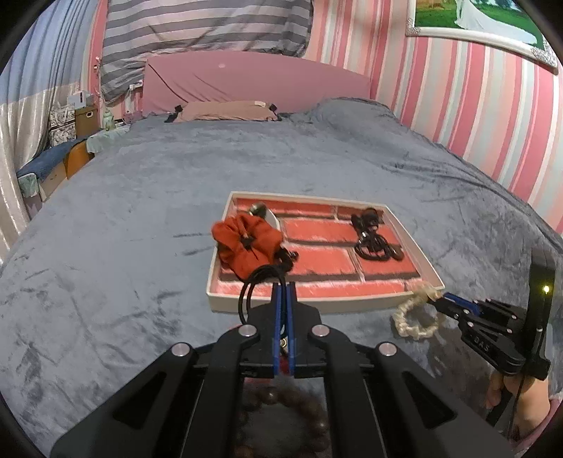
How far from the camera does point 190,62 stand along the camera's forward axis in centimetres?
119.1

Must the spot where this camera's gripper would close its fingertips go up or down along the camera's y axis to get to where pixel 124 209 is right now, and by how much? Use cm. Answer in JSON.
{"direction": "up", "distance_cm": 7.9}

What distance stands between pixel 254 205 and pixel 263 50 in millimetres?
1735

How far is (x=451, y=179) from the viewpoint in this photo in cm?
58.8

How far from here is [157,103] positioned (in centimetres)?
127.8

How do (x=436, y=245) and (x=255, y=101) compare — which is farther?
(x=255, y=101)

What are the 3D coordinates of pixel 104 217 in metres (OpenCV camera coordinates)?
(-0.361, -0.027, 0.329)

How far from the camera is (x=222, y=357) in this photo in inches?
2.27

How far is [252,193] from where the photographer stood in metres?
0.406

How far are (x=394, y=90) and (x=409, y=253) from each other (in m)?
1.784

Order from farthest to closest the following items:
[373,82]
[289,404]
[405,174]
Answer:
[373,82] > [405,174] > [289,404]

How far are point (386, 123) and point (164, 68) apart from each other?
1746mm

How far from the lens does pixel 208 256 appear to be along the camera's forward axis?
30.3cm

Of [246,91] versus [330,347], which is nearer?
[330,347]

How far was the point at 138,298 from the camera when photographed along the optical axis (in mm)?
220

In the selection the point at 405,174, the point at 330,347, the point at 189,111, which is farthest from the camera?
the point at 189,111

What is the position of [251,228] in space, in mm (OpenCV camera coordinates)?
(-41, -3, 289)

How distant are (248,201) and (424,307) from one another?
14.17 inches

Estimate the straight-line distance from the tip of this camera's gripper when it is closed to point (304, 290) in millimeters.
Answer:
156

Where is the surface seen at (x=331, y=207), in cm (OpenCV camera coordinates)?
(10.0, -4.9, 43.6)

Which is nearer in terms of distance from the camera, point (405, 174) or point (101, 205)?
point (101, 205)

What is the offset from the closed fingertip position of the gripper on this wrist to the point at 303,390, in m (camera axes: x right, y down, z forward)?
(0.020, 0.119, 0.038)

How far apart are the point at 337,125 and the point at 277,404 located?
4.596 feet

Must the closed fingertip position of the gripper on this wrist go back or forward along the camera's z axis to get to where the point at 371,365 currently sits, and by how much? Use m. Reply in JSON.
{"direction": "back", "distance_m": 0.072}

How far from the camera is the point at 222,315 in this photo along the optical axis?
0.752ft

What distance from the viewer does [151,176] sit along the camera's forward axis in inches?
19.22

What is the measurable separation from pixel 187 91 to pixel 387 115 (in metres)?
1.568
